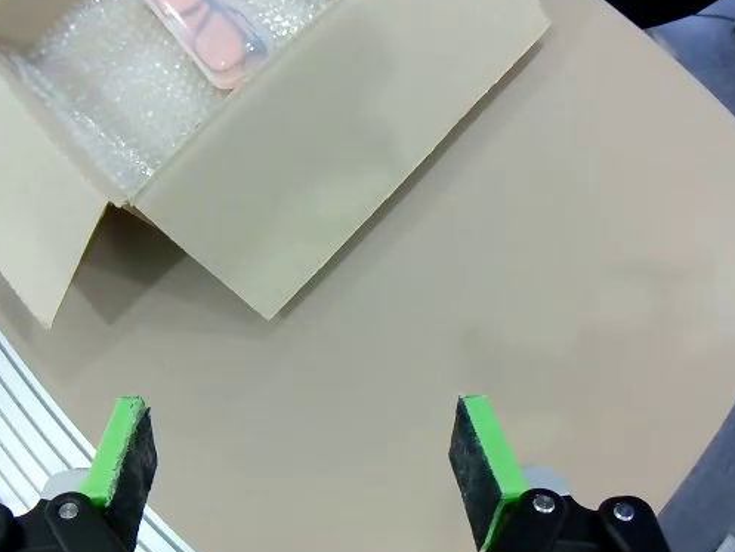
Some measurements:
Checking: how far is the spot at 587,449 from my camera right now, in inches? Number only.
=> 14.8
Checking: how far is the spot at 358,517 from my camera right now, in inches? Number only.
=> 14.7
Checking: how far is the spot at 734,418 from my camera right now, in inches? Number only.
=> 47.5
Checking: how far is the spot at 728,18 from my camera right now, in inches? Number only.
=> 54.5
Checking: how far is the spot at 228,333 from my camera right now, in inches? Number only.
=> 15.4
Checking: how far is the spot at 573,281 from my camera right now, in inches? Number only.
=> 15.6
